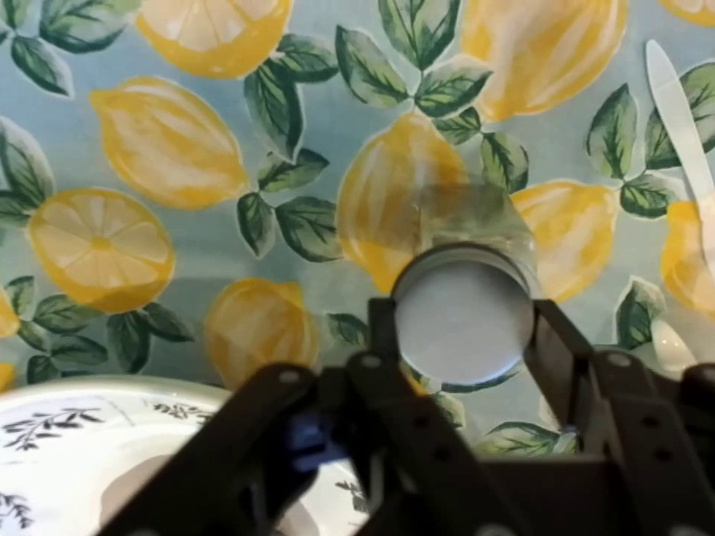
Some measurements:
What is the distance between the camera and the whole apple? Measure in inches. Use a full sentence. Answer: I can't spot any whole apple.
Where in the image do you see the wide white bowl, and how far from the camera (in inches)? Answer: <58, 477>, 13.8 inches
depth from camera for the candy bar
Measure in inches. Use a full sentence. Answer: The camera can't see the candy bar from here.
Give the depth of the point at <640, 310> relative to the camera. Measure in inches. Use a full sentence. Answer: The camera is separated from the point at <640, 310> by 11.5 inches.
